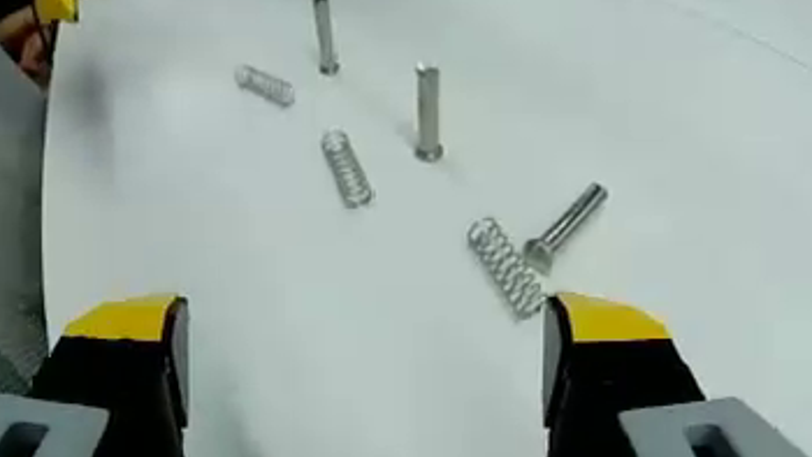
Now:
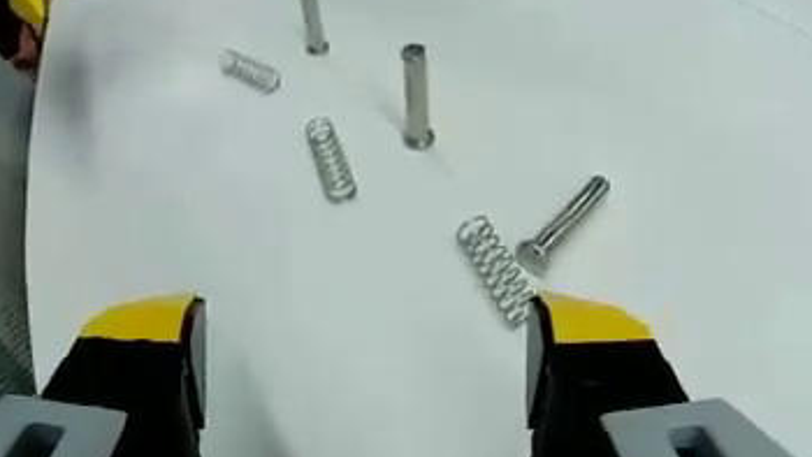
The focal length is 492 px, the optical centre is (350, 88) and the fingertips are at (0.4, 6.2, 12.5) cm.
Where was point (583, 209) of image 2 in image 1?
[582, 214]
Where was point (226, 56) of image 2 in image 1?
[242, 71]
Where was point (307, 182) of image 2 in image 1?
[323, 189]
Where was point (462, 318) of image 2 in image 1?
[472, 319]
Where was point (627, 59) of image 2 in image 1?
[622, 81]
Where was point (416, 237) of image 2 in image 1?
[428, 243]
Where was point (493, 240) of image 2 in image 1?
[501, 239]
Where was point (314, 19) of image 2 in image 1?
[327, 40]
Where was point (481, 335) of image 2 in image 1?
[491, 333]
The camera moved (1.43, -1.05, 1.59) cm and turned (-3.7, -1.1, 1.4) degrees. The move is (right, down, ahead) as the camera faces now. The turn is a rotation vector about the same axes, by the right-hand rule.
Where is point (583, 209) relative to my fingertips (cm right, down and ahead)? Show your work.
Same point in image 1: (582, 214)
Lens distortion: noticeable, but triangulation still works here
Corrected for the turn = (582, 214) rotated by (3.7, 1.1, -1.4) degrees = (593, 176)
Parallax in y = 176 - 209 = -33 px
Pixels from centre = 176 - 88 = 88 px
Depth = (focal length · move down - pixels from centre · move ahead) / parallax = (492 · (-1.05) - 88 · 1.59) / (-33) = (-516.6 - 139.92) / (-33) = -656.52 / (-33) = 19.9 cm
Right of the camera ≈ 10.5 cm
Down from the camera ≈ 5.4 cm
Offset = (right, down, depth) - fingertips = (10.5, 5.4, 19.9) - (0.4, 6.2, 12.5) = (10.1, -0.8, 7.4) cm
Between the fingers? no
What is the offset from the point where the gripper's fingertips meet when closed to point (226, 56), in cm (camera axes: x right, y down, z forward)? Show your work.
Same point in image 1: (242, 71)
Lens distortion: small
Corrected for the turn = (242, 71) rotated by (3.7, 1.1, -1.4) degrees = (251, 42)
Parallax in x = 251 - 226 = 25 px
Pixels from centre = 251 - 350 = -99 px
Depth = (focal length · move right - pixels from centre · move ahead) / parallax = (492 · 1.43 - (-99) · 1.59) / 25 = (703.56 - (-157.41)) / 25 = 860.97 / 25 = 34.4 cm
Right of the camera ≈ -8.9 cm
Down from the camera ≈ -2.3 cm
Offset = (right, down, depth) - fingertips = (-8.9, -2.3, 34.4) - (0.4, 6.2, 12.5) = (-9.3, -8.5, 21.9) cm
Between the fingers? no
